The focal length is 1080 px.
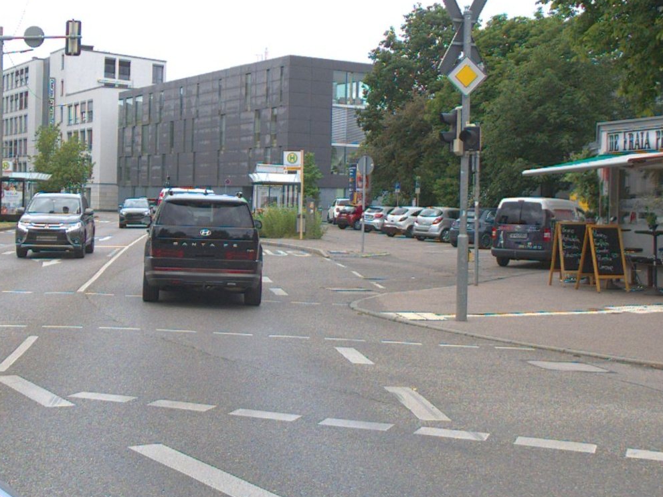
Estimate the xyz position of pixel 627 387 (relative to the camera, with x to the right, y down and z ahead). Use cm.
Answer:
(275, 124, 1054)

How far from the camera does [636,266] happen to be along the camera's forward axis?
22.7 metres

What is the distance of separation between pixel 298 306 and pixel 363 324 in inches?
96.9

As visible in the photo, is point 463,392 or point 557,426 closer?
point 557,426

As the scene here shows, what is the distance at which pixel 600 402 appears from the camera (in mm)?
9319

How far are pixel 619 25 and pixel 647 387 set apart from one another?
1766cm

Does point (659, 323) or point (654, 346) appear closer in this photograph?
point (654, 346)

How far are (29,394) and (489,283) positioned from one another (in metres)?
15.7

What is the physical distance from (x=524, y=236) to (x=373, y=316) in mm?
13510

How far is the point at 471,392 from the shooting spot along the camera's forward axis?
9.57m

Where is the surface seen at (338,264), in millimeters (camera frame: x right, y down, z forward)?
(157, 405, 29203)

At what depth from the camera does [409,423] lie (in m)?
8.08

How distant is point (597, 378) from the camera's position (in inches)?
444

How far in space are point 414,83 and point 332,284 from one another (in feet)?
155

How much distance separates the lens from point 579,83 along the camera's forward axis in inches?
1781

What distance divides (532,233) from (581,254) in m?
7.06

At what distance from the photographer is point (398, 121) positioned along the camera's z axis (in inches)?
2400

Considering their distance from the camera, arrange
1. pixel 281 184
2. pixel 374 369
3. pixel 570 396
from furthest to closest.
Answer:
pixel 281 184 > pixel 374 369 > pixel 570 396

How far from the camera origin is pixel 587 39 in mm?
27878

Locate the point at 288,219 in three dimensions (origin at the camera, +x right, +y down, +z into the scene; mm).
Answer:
(-1840, -1190, 46437)

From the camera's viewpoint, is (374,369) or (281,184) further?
(281,184)

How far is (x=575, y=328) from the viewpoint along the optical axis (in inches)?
613

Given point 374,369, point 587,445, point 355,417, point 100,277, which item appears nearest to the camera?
point 587,445
